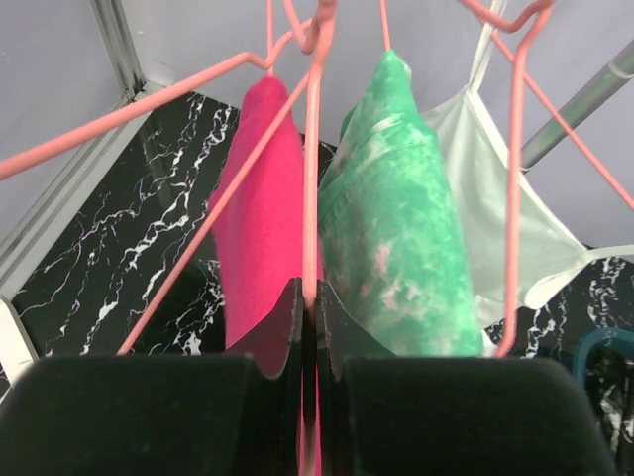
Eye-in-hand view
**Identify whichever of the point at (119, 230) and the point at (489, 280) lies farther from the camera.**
the point at (119, 230)

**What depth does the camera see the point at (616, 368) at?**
roughly 49.9 centimetres

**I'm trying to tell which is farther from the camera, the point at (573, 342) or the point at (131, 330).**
the point at (573, 342)

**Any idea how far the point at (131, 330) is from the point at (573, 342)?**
roughly 66.7 centimetres

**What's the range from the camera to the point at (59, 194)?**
roughly 57.8 centimetres

